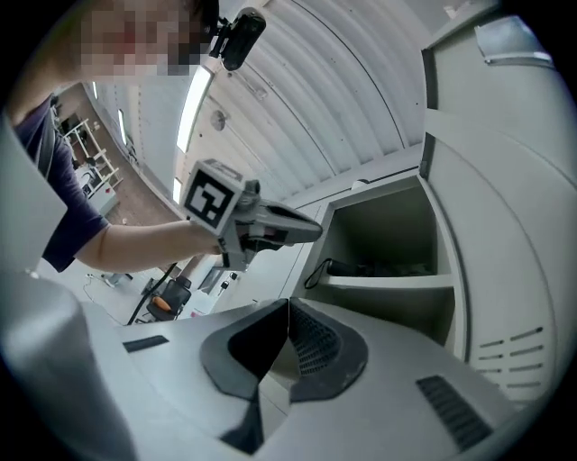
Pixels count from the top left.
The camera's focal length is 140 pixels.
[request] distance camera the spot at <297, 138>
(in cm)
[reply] About 126.4 cm.
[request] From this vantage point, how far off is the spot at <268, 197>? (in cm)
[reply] It's about 214.2 cm away.
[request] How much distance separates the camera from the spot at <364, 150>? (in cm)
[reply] I'd estimate 109.2 cm.
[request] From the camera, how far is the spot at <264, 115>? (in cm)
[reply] Close to 117.8 cm.
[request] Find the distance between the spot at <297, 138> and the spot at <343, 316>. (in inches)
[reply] Estimated: 61.9 in.
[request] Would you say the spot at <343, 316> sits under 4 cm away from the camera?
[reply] no
